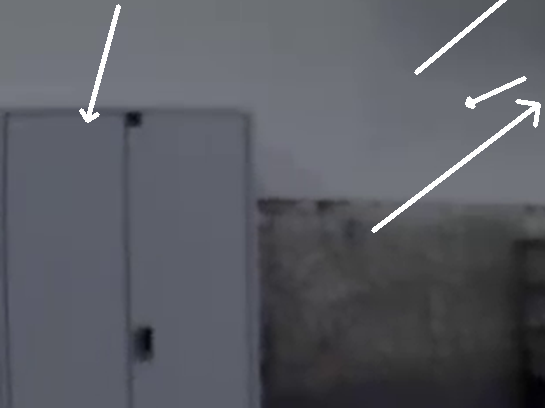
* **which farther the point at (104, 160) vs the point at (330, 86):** The point at (330, 86)
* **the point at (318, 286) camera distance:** 420 centimetres
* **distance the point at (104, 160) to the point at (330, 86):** 112 centimetres
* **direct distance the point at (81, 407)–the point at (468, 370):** 179 centimetres
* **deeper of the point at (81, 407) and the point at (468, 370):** The point at (468, 370)
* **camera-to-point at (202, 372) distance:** 359 centimetres
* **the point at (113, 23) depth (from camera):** 364 centimetres
